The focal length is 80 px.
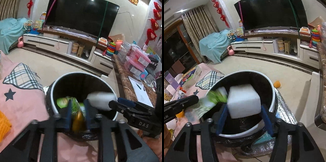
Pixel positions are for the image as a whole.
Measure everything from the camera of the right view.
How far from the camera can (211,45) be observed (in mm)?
1717

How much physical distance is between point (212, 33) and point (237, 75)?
265.2 centimetres

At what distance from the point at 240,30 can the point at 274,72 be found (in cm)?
123.3

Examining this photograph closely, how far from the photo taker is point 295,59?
0.841m

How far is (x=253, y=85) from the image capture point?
0.262 meters

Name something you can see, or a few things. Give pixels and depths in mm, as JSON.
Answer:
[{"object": "white foam block", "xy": [243, 101], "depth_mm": 98}]

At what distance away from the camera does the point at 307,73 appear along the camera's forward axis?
725 millimetres

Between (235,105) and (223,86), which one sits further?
(223,86)

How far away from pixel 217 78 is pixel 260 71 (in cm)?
79.4

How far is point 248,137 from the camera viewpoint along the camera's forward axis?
0.112 meters

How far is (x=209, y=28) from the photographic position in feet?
6.686

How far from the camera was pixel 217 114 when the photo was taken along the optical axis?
3.24 inches

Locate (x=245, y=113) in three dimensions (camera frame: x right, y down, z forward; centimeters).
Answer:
(0.1, 4.5, 10.0)

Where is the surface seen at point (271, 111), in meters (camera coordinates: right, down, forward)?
(0.048, 0.053, 0.125)

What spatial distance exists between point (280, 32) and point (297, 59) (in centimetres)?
43.6

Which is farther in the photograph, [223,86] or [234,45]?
[234,45]

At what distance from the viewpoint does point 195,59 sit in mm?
2279

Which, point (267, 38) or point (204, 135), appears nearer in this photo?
point (204, 135)
